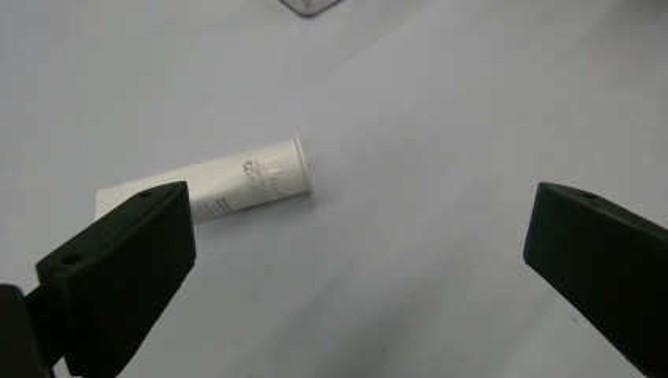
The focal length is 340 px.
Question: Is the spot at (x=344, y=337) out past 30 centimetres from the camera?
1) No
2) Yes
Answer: 1)

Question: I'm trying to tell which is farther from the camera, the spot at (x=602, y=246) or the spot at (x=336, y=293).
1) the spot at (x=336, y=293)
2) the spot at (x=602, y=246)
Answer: 1)

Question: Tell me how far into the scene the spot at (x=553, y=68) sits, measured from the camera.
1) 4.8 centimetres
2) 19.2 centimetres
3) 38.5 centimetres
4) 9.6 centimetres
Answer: 2)

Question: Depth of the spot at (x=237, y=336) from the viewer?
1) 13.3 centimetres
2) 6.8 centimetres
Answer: 1)

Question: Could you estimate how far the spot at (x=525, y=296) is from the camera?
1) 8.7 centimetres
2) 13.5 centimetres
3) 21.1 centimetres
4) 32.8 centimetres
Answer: 2)

